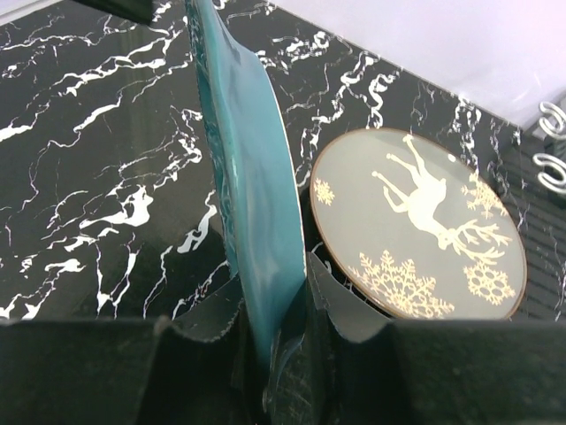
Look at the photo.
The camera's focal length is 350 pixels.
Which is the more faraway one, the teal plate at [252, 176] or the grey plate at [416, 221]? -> The grey plate, it's more distant.
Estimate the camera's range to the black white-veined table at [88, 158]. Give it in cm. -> Its depth is about 28.9 centimeters.
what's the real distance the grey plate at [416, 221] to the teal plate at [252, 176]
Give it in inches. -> About 10.6 inches.
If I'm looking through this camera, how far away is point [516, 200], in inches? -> Its depth is about 16.4 inches.
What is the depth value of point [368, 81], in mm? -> 473 millimeters from the camera.
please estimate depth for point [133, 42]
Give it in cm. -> It's about 38.9 centimeters away.
